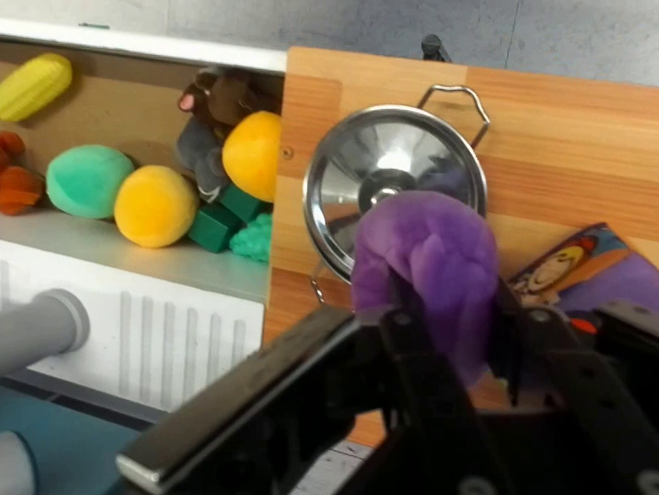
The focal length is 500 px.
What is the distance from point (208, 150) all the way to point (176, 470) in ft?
1.25

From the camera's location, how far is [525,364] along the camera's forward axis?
0.11m

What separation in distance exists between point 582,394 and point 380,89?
23.3 centimetres

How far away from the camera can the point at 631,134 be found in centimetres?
24.8

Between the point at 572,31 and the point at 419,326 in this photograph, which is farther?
the point at 572,31

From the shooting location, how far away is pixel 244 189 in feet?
1.34

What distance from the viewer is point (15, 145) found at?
1.648 ft

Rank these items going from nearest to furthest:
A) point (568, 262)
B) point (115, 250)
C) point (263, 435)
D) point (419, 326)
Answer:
point (263, 435), point (419, 326), point (568, 262), point (115, 250)

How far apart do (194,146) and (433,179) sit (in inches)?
9.74

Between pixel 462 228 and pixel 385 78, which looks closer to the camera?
pixel 462 228

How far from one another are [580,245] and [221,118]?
304mm

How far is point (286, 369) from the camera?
10.5cm

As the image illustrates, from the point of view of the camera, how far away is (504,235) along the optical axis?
0.28m

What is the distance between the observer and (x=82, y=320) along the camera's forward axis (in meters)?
0.42

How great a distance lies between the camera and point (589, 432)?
7.7 cm

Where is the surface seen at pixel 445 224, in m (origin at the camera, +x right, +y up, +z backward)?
(0.034, 0.007, -0.144)

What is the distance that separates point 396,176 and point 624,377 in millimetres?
182

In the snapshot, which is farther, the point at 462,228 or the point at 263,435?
the point at 462,228

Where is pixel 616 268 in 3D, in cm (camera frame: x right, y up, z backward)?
(11.4, -0.8, -19.2)

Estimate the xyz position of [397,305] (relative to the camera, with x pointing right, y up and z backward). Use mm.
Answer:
(20, -17, -143)

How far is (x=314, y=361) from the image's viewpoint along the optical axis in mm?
108

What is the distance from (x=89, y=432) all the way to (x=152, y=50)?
0.946 ft

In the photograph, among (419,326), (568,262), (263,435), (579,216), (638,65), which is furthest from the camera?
(638,65)
